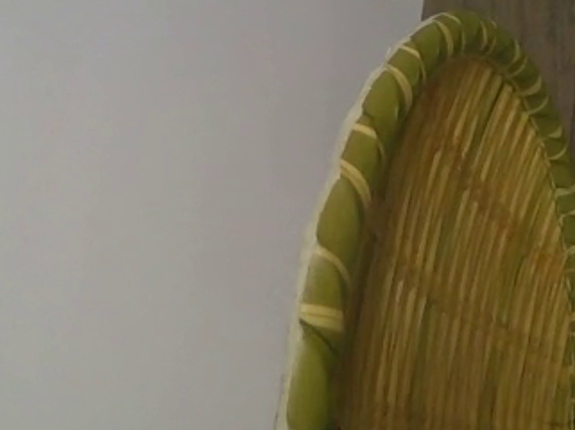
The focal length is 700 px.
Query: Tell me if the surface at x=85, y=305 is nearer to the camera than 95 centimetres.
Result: Yep.
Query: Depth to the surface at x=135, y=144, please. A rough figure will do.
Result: Around 47 centimetres.
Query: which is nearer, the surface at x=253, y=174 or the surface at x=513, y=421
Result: The surface at x=513, y=421.
